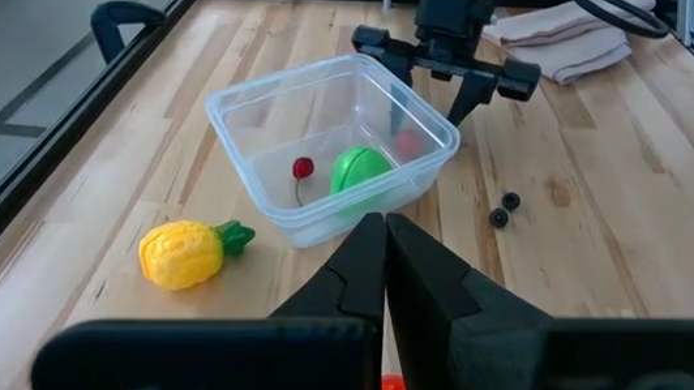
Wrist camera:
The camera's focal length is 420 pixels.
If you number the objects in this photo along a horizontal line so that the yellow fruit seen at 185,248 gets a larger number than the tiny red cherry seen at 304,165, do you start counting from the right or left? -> right
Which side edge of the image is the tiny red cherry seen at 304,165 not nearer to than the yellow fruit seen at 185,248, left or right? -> left
